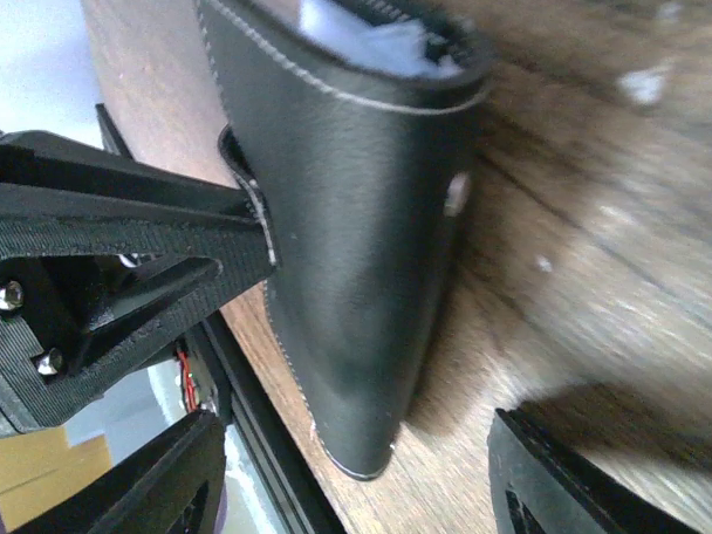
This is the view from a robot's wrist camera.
### Looking at this photo, what's the depth of the card holder at x=353, y=225?
about 71 millimeters

### What's the range from the camera to the surface at x=378, y=460?
about 118 millimeters

### Is it more than 93 millimeters from the camera to the surface at x=642, y=216?
no

### Which of the surface at x=48, y=253 and the surface at x=109, y=344 is the camera farther from?
the surface at x=109, y=344

### For this image, determine the depth of the surface at x=450, y=486.
about 120 millimeters

### Is the surface at x=437, y=199 out past 150 millimeters from the camera?
no

### Checking: how far is the surface at x=614, y=348 from my camera right now?
about 72 millimeters

